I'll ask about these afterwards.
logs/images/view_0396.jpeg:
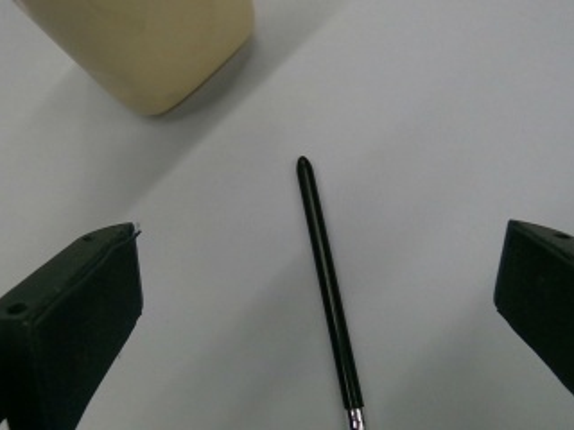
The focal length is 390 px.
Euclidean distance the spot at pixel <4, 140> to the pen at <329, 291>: 19.5 cm
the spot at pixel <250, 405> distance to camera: 15.1 cm
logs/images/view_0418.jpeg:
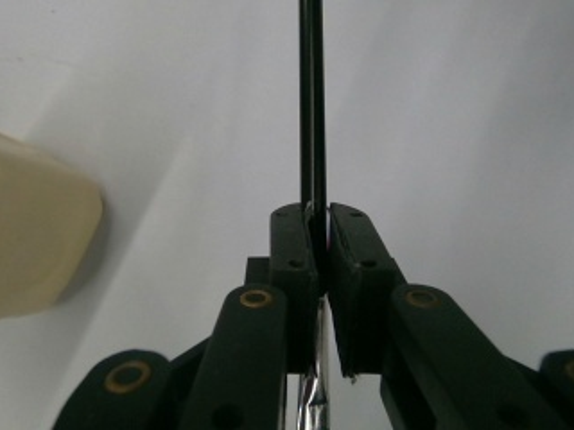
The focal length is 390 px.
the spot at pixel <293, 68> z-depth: 21.0 cm
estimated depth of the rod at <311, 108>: 9.4 cm
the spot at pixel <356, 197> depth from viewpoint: 19.8 cm
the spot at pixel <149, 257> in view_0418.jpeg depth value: 21.2 cm
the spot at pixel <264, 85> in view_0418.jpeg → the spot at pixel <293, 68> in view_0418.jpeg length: 1.8 cm
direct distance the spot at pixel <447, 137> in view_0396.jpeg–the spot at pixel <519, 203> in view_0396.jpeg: 3.9 cm
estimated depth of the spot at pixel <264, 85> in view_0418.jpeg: 21.1 cm
